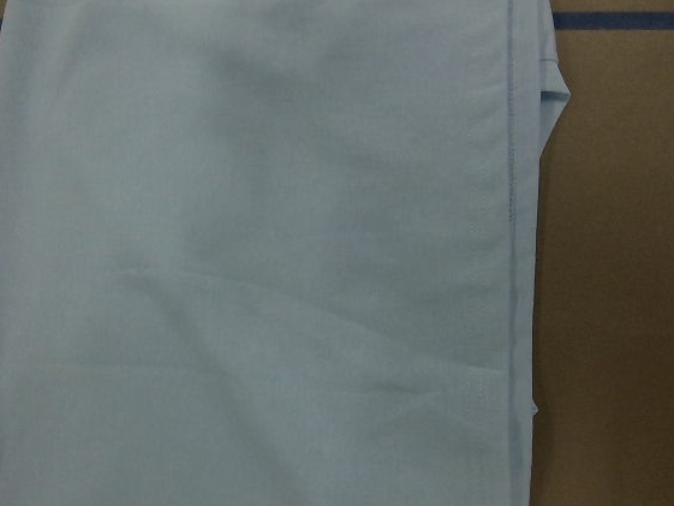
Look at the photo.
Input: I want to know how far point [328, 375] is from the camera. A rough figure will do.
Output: Roughly 30 cm.
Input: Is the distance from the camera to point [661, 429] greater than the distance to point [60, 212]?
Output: No.
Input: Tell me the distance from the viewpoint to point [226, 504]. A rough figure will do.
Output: Roughly 30 cm.
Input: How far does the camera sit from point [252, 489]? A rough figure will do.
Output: Roughly 30 cm.
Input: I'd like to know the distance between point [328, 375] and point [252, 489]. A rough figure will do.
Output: Roughly 7 cm.
